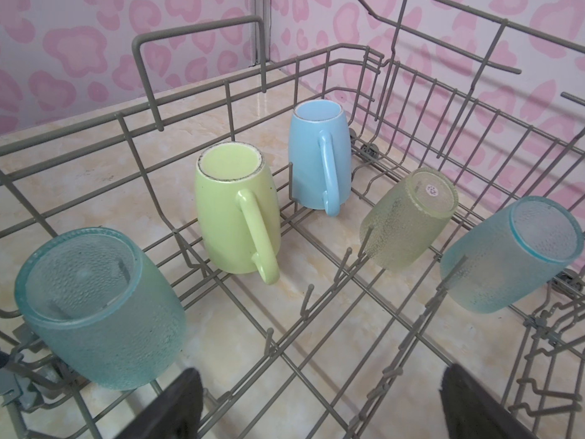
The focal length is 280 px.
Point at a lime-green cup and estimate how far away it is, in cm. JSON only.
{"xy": [234, 184], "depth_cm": 22.6}
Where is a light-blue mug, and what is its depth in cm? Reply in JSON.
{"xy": [320, 160], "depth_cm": 31.0}
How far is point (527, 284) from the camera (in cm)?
24.2
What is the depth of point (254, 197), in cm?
23.4
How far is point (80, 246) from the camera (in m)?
0.168
